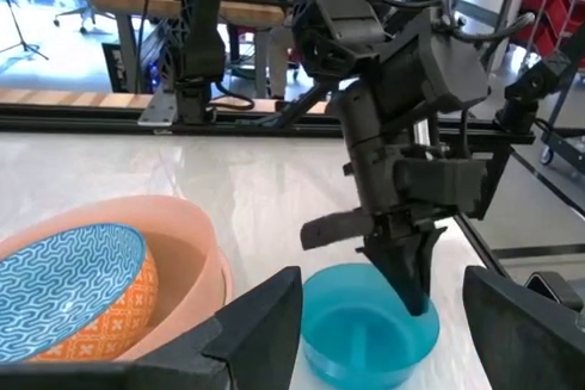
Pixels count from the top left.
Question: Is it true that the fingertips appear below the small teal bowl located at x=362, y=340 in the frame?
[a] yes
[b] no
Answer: b

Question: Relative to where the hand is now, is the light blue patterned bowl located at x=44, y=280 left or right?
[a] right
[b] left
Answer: b

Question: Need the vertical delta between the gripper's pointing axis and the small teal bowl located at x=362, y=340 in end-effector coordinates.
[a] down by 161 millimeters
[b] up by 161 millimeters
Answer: a

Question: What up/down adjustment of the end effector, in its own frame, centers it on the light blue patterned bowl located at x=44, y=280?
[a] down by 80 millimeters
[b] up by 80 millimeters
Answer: a

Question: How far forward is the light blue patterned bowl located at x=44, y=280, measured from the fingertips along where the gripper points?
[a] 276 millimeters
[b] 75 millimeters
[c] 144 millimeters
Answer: c

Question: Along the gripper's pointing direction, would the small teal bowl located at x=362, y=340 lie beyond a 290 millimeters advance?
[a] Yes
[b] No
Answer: b

